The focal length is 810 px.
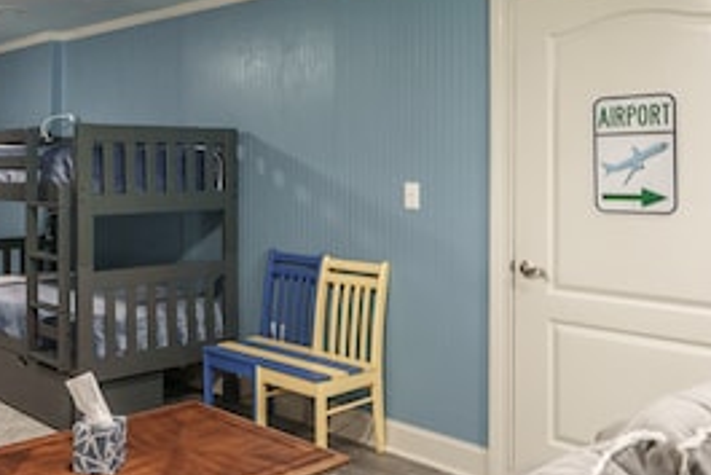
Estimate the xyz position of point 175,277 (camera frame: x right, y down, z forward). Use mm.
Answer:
(-968, 217, 4248)

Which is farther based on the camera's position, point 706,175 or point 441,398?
point 441,398

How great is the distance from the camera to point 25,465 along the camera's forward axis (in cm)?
215

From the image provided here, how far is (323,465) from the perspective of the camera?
7.85 ft

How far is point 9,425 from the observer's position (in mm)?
3909

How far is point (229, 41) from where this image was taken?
461 cm

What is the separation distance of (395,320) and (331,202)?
0.68 metres

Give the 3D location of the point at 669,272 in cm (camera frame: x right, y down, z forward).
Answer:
(110, 12, 328)

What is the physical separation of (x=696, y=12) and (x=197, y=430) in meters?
2.26

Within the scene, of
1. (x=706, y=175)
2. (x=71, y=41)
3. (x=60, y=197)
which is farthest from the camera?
(x=71, y=41)

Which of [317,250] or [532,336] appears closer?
[532,336]

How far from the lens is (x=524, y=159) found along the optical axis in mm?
3570

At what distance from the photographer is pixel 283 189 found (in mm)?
4421

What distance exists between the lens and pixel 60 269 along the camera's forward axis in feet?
12.4

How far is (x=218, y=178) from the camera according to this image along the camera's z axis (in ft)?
14.8

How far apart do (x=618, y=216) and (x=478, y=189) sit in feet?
1.87

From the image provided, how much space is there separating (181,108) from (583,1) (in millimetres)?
2467

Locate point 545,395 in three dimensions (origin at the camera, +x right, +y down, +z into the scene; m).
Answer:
(0.73, 0.64, 3.59)

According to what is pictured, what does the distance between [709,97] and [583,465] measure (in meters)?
2.23

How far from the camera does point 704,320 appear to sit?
10.5 feet

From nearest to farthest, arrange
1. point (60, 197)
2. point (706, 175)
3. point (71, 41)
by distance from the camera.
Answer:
point (706, 175), point (60, 197), point (71, 41)

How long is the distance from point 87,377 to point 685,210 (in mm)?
2206
